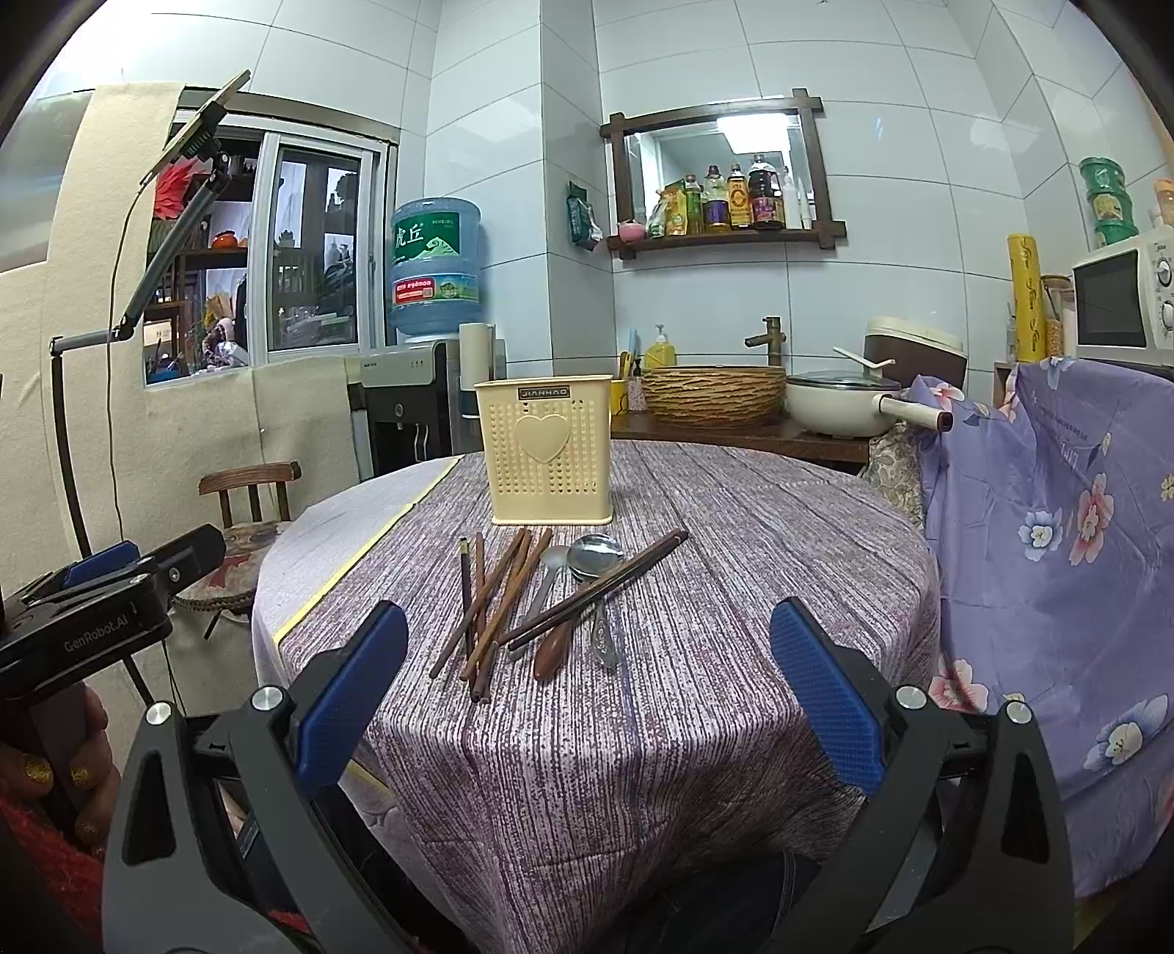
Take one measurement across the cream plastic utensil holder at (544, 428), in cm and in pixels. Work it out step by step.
Actual size ≈ 13.2 cm
Edge pixels: (484, 451), (609, 449)
Size in pixels = √((609 - 484)² + (451 - 449)²) = 125 px
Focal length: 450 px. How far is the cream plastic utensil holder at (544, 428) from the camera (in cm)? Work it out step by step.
Depth = focal length · actual size / size in pixels = 450 · 13.2 / 125 = 47.5 cm
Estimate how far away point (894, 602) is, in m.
0.27
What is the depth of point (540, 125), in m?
1.02
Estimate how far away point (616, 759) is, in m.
0.18
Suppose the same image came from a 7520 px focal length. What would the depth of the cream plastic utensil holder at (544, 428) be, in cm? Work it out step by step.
Depth = focal length · actual size / size in pixels = 7520 · 13.2 / 125 = 794.1 cm
